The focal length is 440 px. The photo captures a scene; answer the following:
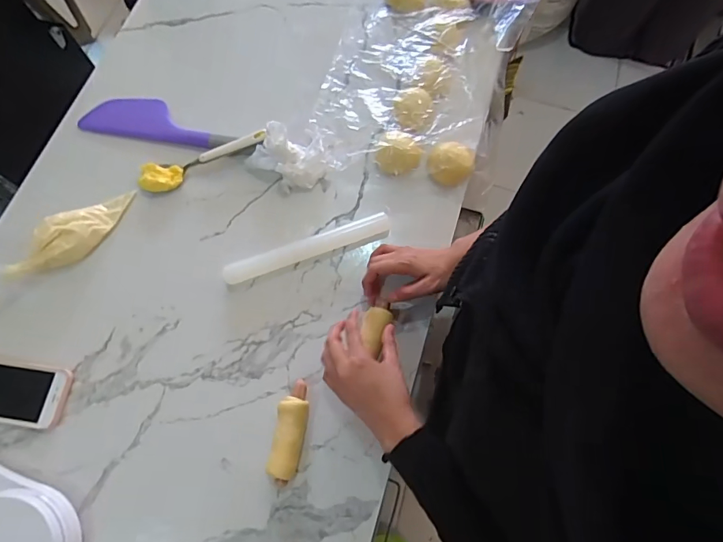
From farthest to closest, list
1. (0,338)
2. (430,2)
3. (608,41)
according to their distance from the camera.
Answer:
(608,41), (430,2), (0,338)

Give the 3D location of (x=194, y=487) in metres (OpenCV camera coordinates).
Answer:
(-0.192, 0.248, 0.499)

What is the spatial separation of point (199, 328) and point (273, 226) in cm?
16.4

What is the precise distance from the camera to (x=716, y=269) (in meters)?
0.096

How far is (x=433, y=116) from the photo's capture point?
2.009ft

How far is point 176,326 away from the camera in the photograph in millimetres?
553

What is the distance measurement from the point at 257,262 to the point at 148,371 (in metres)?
0.188

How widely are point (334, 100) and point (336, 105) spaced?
0.036 feet

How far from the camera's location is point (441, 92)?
624 mm

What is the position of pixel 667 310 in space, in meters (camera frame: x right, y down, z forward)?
(0.080, 0.010, 0.114)

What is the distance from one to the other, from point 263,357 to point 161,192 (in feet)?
0.893

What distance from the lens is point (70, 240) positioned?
55.6 centimetres

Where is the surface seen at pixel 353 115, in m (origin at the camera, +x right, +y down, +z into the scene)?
(-0.011, -0.230, 0.644)

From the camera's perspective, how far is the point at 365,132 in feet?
2.038

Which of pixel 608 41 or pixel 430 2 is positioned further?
pixel 608 41

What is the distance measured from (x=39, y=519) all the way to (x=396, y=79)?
2.276 ft

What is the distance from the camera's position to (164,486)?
19.63 inches

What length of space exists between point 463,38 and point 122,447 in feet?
2.340

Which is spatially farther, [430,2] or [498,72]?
[430,2]

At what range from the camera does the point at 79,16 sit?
1645mm

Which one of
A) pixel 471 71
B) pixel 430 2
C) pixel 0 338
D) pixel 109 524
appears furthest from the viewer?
pixel 430 2

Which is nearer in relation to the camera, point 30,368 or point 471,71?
point 30,368

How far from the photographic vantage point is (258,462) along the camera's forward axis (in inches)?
20.00
